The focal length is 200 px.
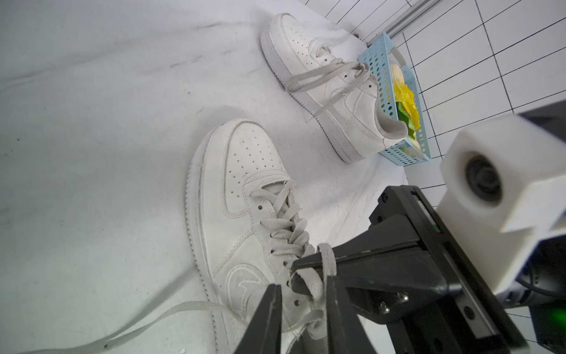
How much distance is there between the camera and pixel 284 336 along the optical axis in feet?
0.44

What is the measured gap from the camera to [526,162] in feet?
0.21

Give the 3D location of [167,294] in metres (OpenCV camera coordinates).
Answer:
(-0.110, 0.096, 0.174)

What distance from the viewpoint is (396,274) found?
108mm

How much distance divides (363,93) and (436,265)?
0.836ft

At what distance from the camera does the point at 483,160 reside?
0.07 metres

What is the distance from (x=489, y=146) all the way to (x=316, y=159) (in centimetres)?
27.9

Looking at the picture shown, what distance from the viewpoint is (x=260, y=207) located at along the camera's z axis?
177 mm

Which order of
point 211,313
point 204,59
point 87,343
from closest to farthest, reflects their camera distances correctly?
1. point 87,343
2. point 211,313
3. point 204,59

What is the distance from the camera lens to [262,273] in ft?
0.51

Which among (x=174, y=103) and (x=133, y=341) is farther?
(x=174, y=103)

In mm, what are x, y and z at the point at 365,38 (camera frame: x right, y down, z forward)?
(222, -400, 608)

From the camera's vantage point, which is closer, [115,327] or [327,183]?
[115,327]

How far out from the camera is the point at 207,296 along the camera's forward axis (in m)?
0.19

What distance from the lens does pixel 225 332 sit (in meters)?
0.17

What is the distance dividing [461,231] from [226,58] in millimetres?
299

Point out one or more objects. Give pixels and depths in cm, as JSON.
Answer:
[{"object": "basket", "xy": [375, 58], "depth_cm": 49.9}]

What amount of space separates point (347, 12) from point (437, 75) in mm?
305
